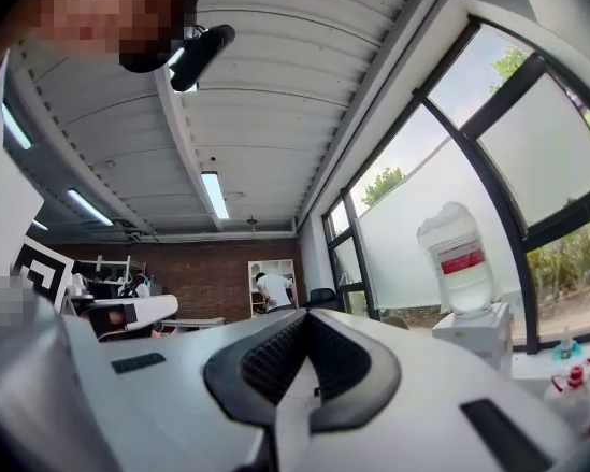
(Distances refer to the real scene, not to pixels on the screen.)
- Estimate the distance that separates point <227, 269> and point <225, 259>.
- 227 millimetres
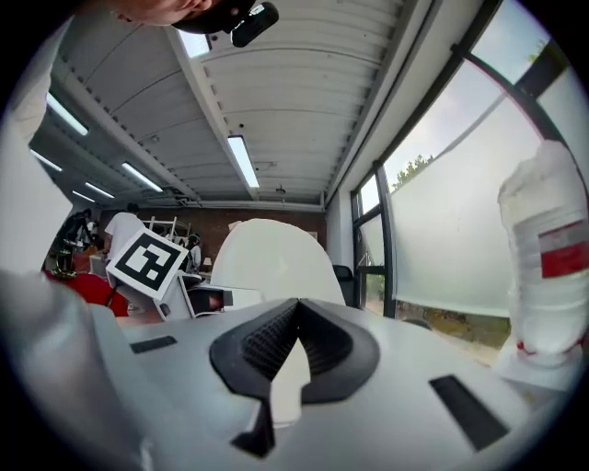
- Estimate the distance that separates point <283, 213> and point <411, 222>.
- 2810 millimetres
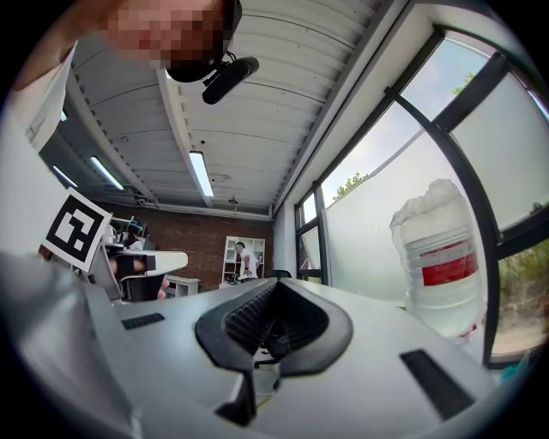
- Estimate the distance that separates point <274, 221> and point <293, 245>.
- 1287 millimetres
